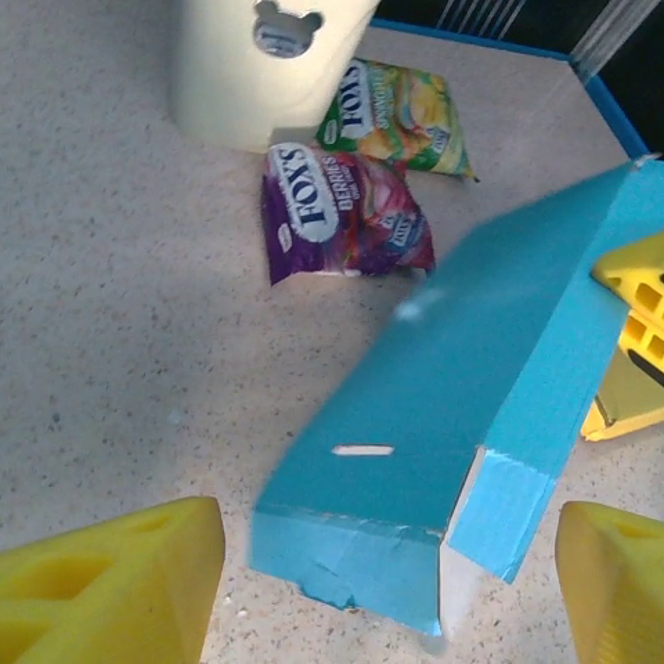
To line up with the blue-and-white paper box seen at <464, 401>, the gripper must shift right.
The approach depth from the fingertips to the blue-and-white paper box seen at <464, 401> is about 11 cm.
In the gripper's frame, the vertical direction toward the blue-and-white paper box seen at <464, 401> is down.
